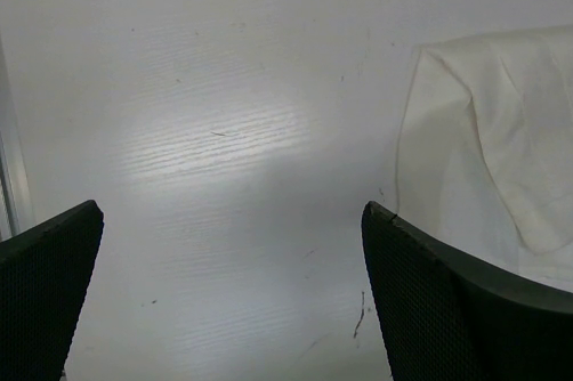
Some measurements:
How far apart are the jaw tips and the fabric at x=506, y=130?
31.5 centimeters

